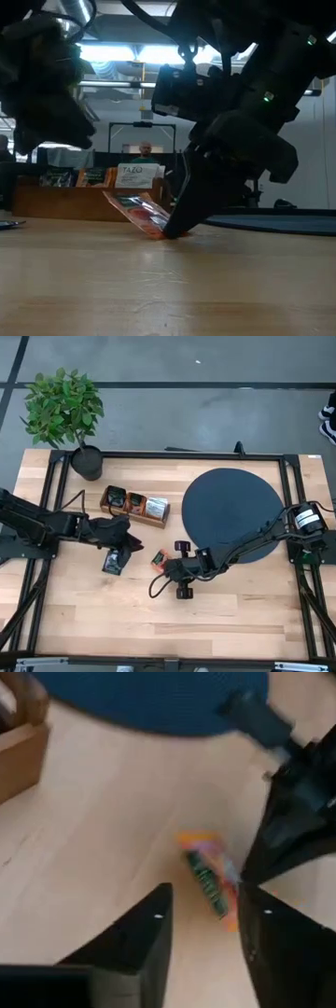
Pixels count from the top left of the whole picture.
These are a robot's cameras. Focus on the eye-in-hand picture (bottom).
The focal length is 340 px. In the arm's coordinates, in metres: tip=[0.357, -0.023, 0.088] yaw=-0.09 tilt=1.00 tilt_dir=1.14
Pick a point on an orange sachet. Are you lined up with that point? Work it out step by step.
Orange sachet: at (208, 872)
Where the gripper would land if lowered vertically: (104, 959)
Gap right in the image ≈ 0.068 m
Gap up in the image ≈ 0.065 m
Image right, in the arm's axes = (cos(yaw), sin(yaw)) = (cos(-0.09), sin(-0.09)) = (0.996, -0.090)
Image up, in the arm's axes = (-sin(yaw), cos(yaw)) = (0.090, 0.996)
Move = gap right × image right + gap up × image up = 0.068 × (0.996, -0.090) + 0.065 × (0.090, 0.996) = (0.074, 0.059) m
Goal = tip + move = (0.357, -0.023) + (0.074, 0.059) = (0.431, 0.036) m
Length of the move = √(0.074² + 0.059²) = 0.095 m
Lined up (within 0.02 m)? 0.095 ≥ 0.02, so no
